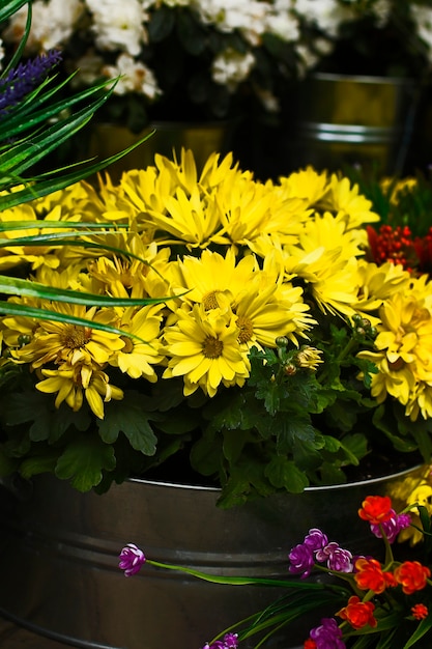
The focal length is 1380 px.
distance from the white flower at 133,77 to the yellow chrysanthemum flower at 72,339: 0.687 m
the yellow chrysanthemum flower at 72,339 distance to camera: 0.990 m
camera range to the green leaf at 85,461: 1.001 m
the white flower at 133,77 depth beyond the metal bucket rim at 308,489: 0.579 m
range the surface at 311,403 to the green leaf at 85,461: 0.169 m
